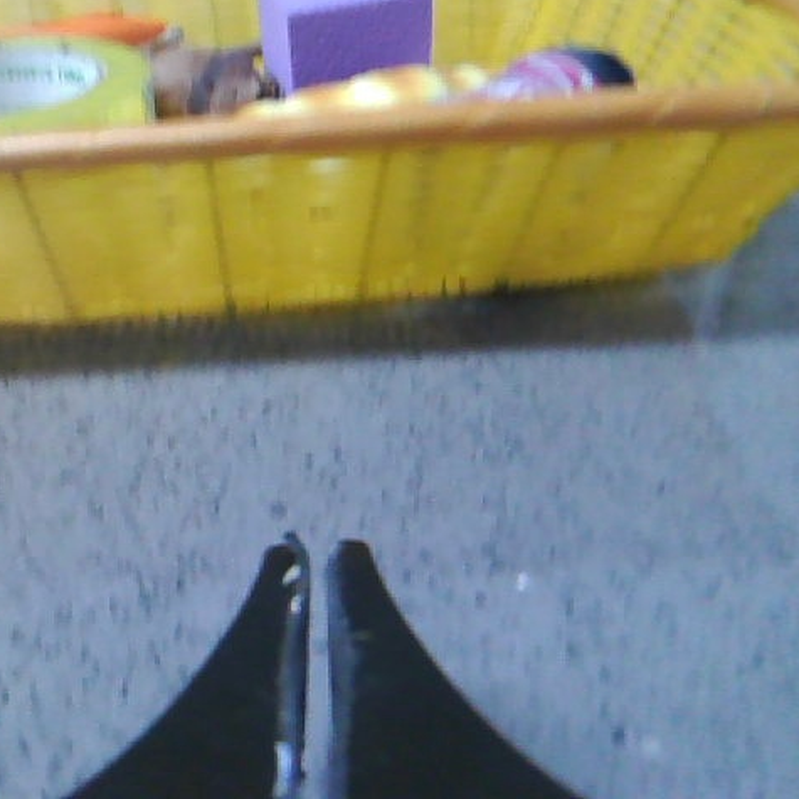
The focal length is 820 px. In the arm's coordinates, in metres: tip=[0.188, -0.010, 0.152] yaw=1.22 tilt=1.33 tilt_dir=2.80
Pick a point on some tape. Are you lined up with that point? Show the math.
Tape: at (15, 84)
Going straight down, the gripper lands at: (328, 775)
Offset right in the image: about -0.107 m
Offset up in the image: about 0.248 m
Image right, in the arm's axes = (cos(yaw), sin(yaw)) = (cos(1.22), sin(1.22)) = (0.344, 0.939)
Image up, in the arm's axes = (-sin(yaw), cos(yaw)) = (-0.939, 0.344)
Move = offset right * image right + offset up * image up = -0.107 * (0.344, 0.939) + 0.248 * (-0.939, 0.344) = (-0.270, -0.015) m
Goal = tip + move = (0.188, -0.010) + (-0.270, -0.015) = (-0.082, -0.025) m
Length of the move = sqrt((-0.270)^2 + (-0.015)^2) = 0.270 m
Lined up (within 0.02 m)? 0.270 >= 0.02, so no
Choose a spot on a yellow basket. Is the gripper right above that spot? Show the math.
Yellow basket: at (197, 217)
Going straight down, the gripper lands at: (328, 775)
Offset right in the image: about -0.026 m
Offset up in the image: about 0.116 m
Image right, in the arm's axes = (cos(yaw), sin(yaw)) = (cos(1.22), sin(1.22)) = (0.344, 0.939)
Image up, in the arm's axes = (-sin(yaw), cos(yaw)) = (-0.939, 0.344)
Move = offset right * image right + offset up * image up = -0.026 * (0.344, 0.939) + 0.116 * (-0.939, 0.344) = (-0.118, 0.015) m
Goal = tip + move = (0.188, -0.010) + (-0.118, 0.015) = (0.070, 0.005) m
Length of the move = sqrt((-0.118)^2 + 0.015^2) = 0.119 m
Lined up (within 0.02 m)? 0.119 >= 0.02, so no
